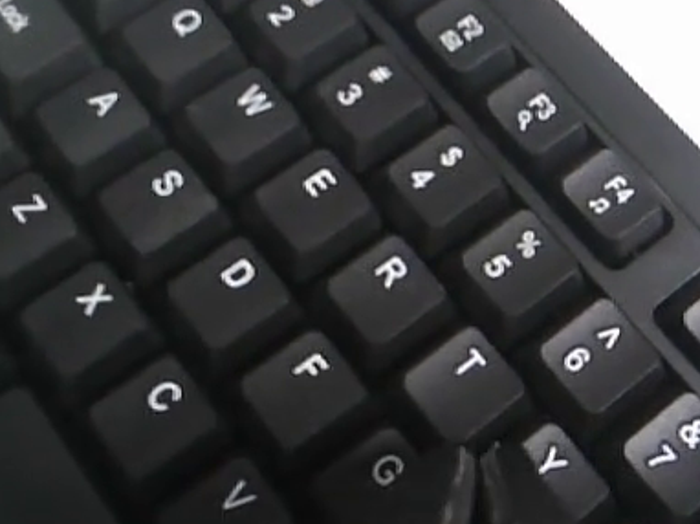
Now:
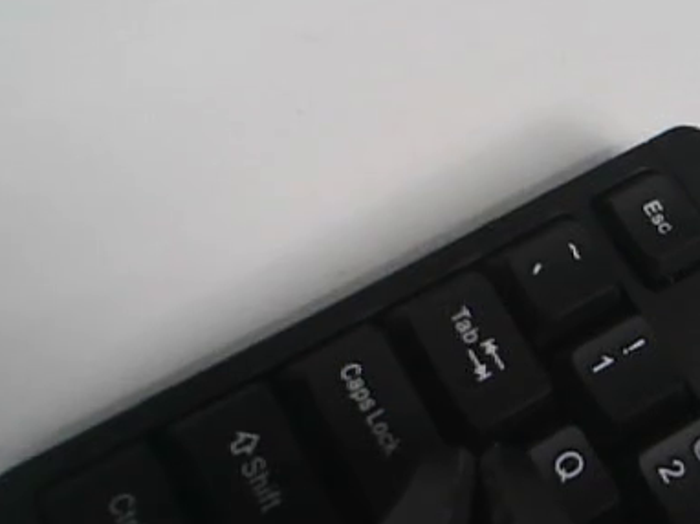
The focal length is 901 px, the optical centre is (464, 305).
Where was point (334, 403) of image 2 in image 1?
out of view
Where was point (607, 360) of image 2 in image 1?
out of view
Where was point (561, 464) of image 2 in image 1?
[179, 18]
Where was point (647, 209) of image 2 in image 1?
out of view
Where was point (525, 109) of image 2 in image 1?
out of view
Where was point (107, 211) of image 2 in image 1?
out of view
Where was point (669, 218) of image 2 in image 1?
out of view
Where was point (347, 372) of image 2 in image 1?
out of view
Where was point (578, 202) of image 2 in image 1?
out of view
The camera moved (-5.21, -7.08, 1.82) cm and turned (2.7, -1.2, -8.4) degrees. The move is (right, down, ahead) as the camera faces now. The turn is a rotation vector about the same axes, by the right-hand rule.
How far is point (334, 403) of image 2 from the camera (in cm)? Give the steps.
In image 1: out of view, so can't triangulate
Depth by eye ≈ 13.7 cm
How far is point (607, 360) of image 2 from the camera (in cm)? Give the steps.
In image 1: out of view, so can't triangulate
Depth by eye ≈ 14.2 cm
